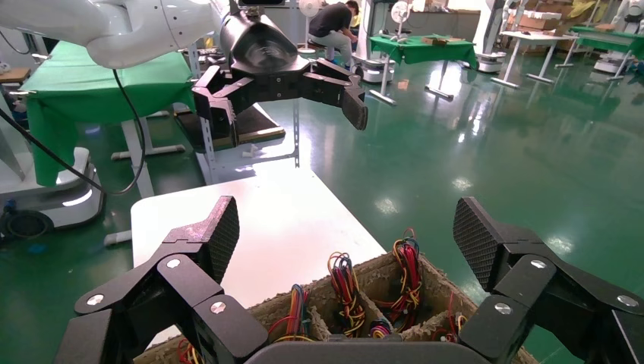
(1) Going by depth from the camera, is the spot at pixel (92,108) the nearer one relative to the spot at pixel (117,148)? (Y/N)
Solution: Y
(2) So which is further, the spot at pixel (340,180) or the spot at pixel (566,155)?
Solution: It would be the spot at pixel (566,155).
(3) Let me check the distance from the spot at pixel (289,160) to the spot at pixel (386,123). (in metres)
Solution: It's about 1.76 metres.
(4) How far off is the spot at pixel (386,123) from whoever took this picture, in metres?
Solution: 3.42 metres from the camera.
